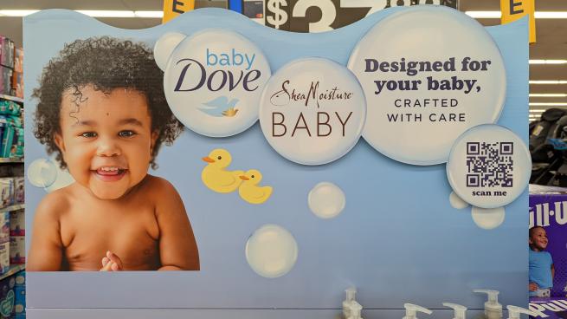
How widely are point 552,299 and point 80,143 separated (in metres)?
1.58

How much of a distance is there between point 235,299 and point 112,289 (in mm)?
357

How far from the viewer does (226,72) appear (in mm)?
1226

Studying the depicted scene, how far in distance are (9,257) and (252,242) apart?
2763 millimetres

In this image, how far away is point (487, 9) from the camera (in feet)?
18.1

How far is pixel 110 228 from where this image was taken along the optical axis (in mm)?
1235

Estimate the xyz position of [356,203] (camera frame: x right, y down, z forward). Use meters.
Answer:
(0.20, 0.12, 1.22)

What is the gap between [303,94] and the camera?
1219 millimetres

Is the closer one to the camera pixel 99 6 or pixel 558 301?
pixel 558 301

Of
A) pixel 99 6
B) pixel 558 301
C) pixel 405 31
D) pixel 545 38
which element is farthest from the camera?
pixel 545 38

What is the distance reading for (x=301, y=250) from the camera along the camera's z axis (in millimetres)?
1231

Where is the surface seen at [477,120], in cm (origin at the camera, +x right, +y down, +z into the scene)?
(54, -11, 120)

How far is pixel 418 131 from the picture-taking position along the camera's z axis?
120 cm

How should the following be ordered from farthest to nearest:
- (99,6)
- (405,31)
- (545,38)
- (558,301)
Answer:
(545,38) > (99,6) > (558,301) > (405,31)

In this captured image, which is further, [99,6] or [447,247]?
[99,6]

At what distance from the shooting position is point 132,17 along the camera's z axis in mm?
5918

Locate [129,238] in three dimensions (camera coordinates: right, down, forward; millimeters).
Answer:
(-439, 226, 1237)

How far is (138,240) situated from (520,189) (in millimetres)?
1077

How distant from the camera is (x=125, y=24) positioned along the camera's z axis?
6.12 metres

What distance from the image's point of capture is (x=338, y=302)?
4.05ft

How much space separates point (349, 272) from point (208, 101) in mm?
627

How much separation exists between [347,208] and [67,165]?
0.81 m

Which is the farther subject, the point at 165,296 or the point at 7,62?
the point at 7,62
